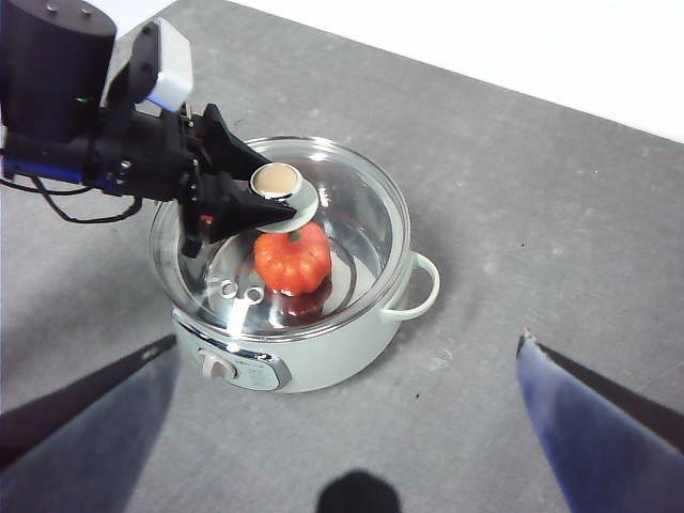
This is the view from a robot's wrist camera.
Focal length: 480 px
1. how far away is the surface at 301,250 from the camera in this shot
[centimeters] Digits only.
46.9
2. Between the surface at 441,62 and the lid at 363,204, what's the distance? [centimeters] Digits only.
42.7
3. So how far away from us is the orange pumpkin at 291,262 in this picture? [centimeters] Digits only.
46.3
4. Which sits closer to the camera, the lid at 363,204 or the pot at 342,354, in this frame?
pot
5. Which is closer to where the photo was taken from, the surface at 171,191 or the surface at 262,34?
surface at 171,191
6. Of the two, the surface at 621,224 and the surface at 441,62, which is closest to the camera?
surface at 621,224
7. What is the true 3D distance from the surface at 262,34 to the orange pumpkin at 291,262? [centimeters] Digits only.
60.2
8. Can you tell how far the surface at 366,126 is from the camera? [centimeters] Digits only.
73.7
